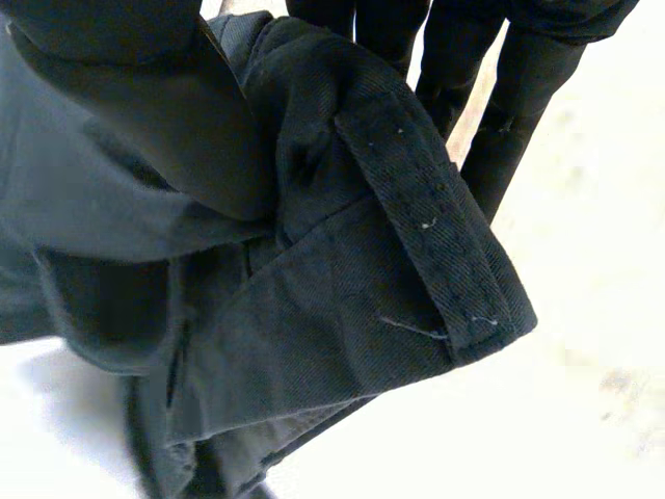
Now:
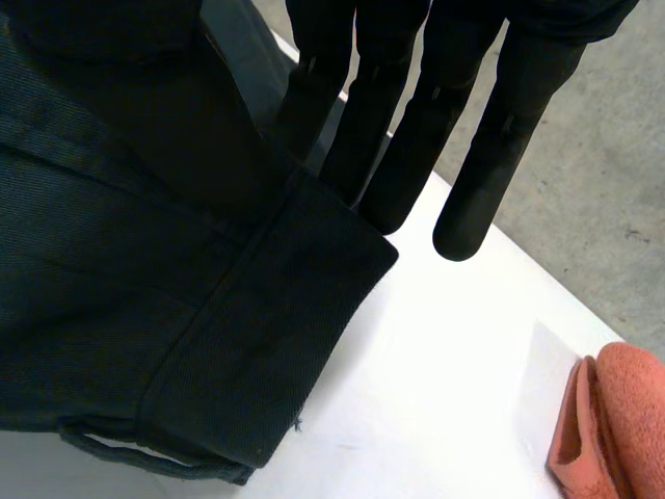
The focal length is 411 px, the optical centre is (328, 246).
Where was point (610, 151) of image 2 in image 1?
[563, 349]
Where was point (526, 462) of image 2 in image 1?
out of view
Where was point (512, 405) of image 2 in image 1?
out of view
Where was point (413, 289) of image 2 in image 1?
out of view
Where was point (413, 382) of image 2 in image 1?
out of view
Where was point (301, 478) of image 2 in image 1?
out of view
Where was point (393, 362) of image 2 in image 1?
out of view
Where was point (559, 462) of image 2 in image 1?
out of view
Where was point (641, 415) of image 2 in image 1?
out of view
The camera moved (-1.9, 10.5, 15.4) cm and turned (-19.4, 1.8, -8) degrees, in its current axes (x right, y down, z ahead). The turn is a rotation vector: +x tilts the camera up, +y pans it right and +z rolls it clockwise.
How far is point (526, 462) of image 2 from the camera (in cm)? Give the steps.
Same point in image 1: out of view, so can't triangulate
Depth by eye ~ 24.8 cm
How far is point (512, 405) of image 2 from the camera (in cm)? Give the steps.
Same point in image 1: out of view, so can't triangulate
Depth by eye ~ 28.2 cm
